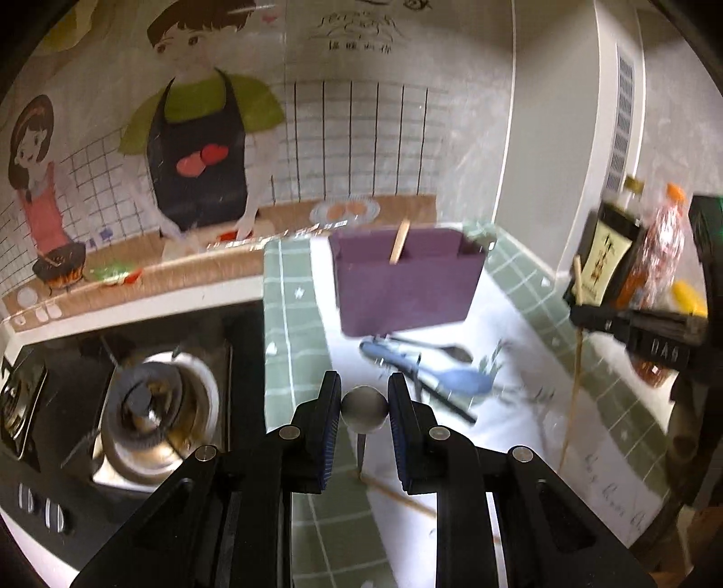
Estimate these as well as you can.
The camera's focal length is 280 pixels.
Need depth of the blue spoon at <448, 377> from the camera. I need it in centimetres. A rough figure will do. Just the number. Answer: 30
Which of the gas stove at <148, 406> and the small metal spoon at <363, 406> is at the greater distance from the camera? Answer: gas stove
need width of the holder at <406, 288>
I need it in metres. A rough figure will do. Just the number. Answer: 0.13
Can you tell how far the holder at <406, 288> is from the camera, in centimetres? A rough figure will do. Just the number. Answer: 32
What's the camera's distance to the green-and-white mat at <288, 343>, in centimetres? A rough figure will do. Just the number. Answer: 34
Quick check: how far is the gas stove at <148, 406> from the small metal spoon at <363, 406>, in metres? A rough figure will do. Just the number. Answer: 0.25
